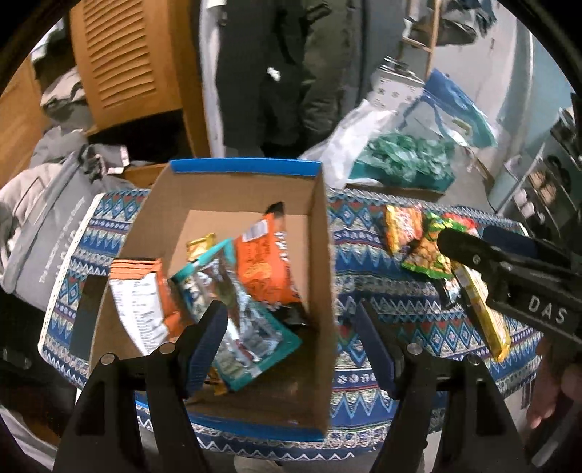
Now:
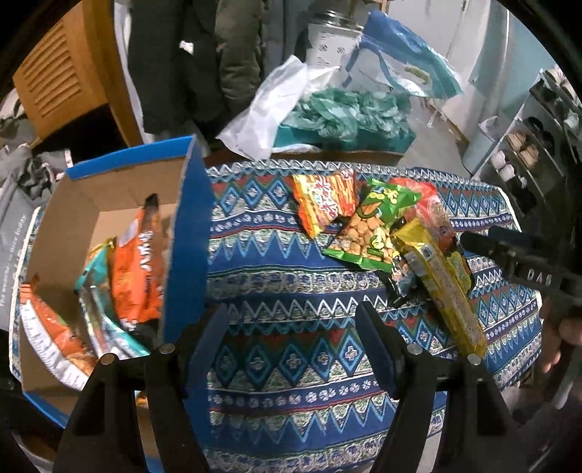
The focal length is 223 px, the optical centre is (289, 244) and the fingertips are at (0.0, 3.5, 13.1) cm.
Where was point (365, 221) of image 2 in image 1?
[433, 243]
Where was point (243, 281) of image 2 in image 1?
[348, 281]
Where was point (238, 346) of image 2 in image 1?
[344, 330]
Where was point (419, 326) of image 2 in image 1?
[462, 327]
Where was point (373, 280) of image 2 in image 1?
[431, 289]
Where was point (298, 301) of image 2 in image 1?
[386, 299]
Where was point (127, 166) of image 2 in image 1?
[246, 173]
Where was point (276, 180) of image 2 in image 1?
[364, 207]
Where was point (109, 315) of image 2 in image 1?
[248, 298]
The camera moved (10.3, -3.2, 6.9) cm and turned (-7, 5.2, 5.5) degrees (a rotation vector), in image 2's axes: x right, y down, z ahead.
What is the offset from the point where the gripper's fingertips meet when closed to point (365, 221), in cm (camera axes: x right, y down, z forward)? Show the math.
Match in image 1: (433, 243)
Lens distortion: too large to triangulate
Depth by eye ≈ 22.8 cm
Right of the camera ≈ 8.1 cm
Down from the camera ≈ -2.5 cm
From the fingertips = (right, down, depth) − fingertips = (8.1, -2.5, 22.8) − (0.0, 3.5, 13.1) = (8.1, -6.0, 9.7) cm
Between the fingers? no
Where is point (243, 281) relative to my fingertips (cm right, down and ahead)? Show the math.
Match in image 1: (348, 281)
Lens distortion: small
Without the rotation = (348, 281) rotated by (7, -5.2, -5.5) degrees = (328, 248)
Parallax in x = 328 − 243 = 85 px
Pixels from centre = 328 − 289 = 39 px
Depth = (focal length × move right − pixels from centre × move ahead) / parallax = (223 × 10.3 − 39 × 6.9) / 85 = (2296.9 − 269.1) / 85 = 2027.8 / 85 = 23.9 cm
Right of the camera = (x − centre x) × depth / focal length = (243 − 289) × 23.9 / 223 = -4.9 cm
Down from the camera = (y − centre y) × depth / focal length = (281 − 244) × 23.9 / 223 = 4.0 cm
From the fingertips = (right, down, depth) − fingertips = (-4.9, 4.0, 23.9) − (0.0, 3.5, 13.1) = (-4.9, 0.5, 10.8) cm
Between the fingers? no
